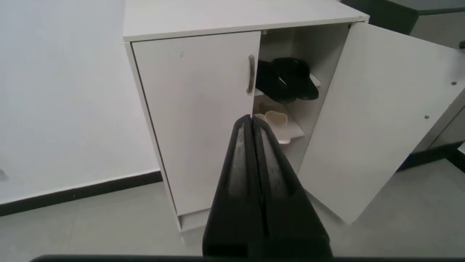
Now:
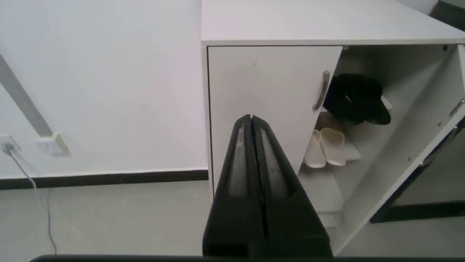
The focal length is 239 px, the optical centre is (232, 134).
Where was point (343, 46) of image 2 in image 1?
[261, 31]
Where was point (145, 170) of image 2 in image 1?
[100, 181]
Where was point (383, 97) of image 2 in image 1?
[311, 76]
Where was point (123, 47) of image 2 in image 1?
[49, 54]
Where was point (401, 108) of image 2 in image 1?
[326, 83]
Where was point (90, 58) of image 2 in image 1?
[12, 69]
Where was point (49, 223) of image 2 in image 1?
out of view
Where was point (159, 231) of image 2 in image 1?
[123, 239]
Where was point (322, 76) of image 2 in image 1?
[249, 60]
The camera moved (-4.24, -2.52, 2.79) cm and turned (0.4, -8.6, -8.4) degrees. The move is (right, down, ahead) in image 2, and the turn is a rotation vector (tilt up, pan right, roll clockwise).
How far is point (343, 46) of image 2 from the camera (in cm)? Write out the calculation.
Match in image 1: (261, 31)
Lens distortion: small
With the camera's turn undone = (261, 31) rotated by (-0.4, 8.6, 8.4) degrees = (313, 38)
Parallax in x = 313 − 343 = -30 px
Pixels from centre = 313 − 232 = 81 px
Depth = (focal length × move right − pixels from centre × move ahead) ÷ parallax = (239 × (-4.24) − 81 × 2.79) ÷ (-30) = (-1013.36 − 225.99) ÷ (-30) = -1239.35 ÷ (-30) = 41.3 cm
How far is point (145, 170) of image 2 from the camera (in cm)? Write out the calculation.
Match in image 1: (100, 181)
Lens distortion: small
With the camera's turn undone = (100, 181) rotated by (-0.4, 8.6, 8.4) degrees = (138, 164)
Parallax in x = 138 − 145 = -7 px, too small to triangulate
Depth ≈ 98.6 cm
